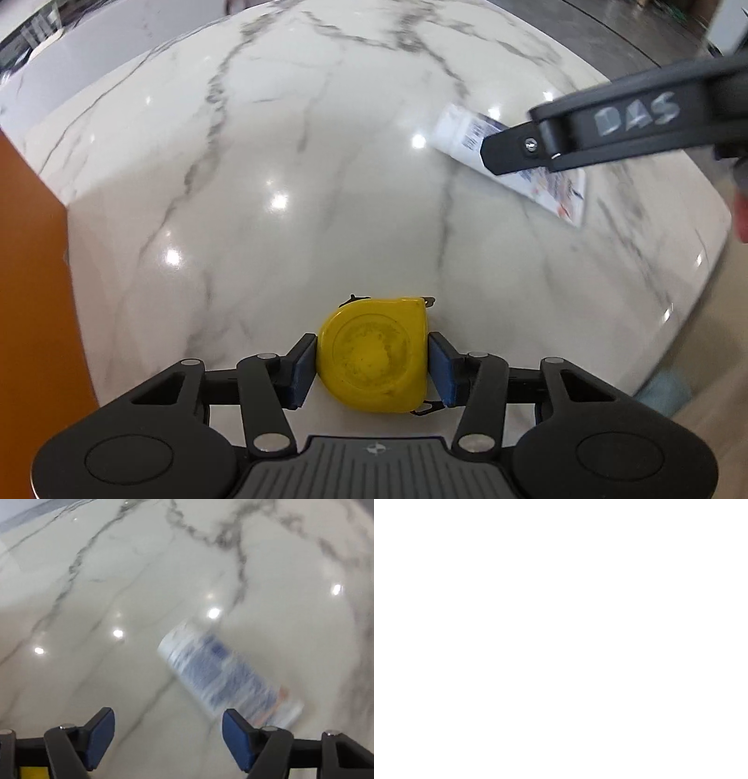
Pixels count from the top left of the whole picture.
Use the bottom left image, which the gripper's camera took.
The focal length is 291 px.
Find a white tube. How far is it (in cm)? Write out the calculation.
Position in the image: (228, 681)
Endpoints: (206, 709), (244, 660)
Apparent size = √((244 - 206)² + (709 - 660)²) = 62 px
Physical size ≈ 4.5 cm
Distance from the camera = focal length · physical size / apparent size = 291 · 4.5 / 62 = 21.1 cm
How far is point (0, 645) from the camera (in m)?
0.31
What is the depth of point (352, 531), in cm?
28.1
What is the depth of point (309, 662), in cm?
21.4
